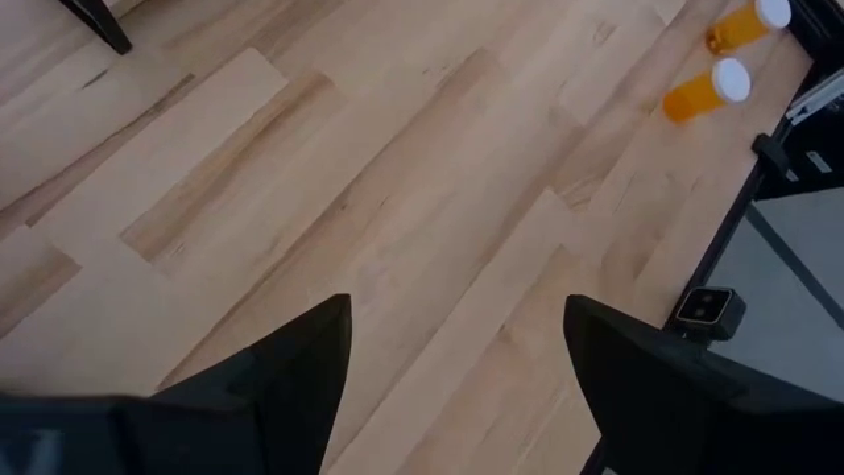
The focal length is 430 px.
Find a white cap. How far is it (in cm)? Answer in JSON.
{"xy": [731, 77], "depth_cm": 42.3}
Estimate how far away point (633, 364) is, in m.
0.077
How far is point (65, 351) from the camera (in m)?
0.285
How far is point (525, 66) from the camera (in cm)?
42.8
